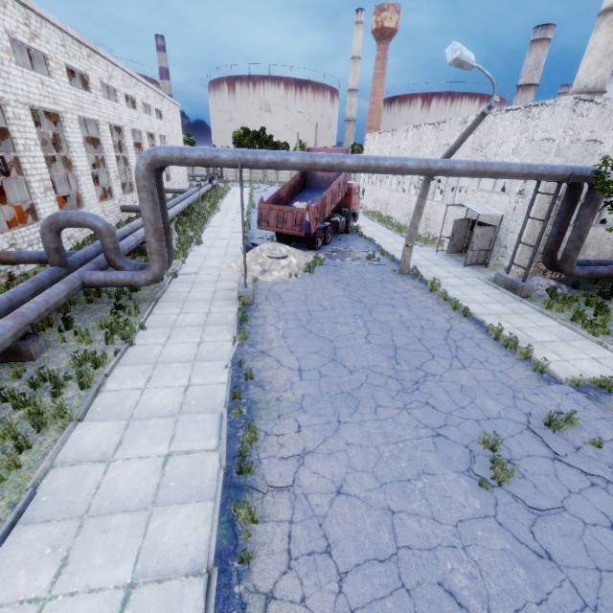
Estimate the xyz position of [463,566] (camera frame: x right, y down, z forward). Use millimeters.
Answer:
(2269, 3768, 4441)

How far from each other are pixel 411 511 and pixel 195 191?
3922 centimetres

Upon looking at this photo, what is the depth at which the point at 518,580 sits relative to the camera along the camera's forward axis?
4.32 metres

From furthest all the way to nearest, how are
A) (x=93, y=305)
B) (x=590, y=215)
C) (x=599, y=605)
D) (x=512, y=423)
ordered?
(x=590, y=215) → (x=93, y=305) → (x=512, y=423) → (x=599, y=605)

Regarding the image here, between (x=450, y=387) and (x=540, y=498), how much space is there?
295 cm

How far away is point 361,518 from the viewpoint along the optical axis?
196 inches

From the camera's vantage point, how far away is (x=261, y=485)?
17.6ft

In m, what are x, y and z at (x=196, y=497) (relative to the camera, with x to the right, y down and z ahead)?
(-1.85, 3.22, 5.17)

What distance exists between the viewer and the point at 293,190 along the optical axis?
2022 cm

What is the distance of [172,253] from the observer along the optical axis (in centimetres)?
1180

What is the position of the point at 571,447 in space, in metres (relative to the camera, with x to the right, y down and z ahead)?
(5.55, 2.96, 6.42)

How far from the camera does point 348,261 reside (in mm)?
17453

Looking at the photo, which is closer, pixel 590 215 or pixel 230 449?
pixel 230 449

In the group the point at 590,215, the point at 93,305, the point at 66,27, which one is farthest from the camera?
the point at 66,27

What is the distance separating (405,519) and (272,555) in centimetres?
218

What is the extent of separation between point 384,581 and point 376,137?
119 ft

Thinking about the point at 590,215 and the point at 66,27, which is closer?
the point at 590,215

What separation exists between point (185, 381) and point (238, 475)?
3.15 metres

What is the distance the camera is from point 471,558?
453cm

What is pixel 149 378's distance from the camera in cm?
780

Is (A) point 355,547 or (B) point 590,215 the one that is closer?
(A) point 355,547

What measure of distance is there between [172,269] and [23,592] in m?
11.5

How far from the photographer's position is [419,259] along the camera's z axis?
18.5 meters
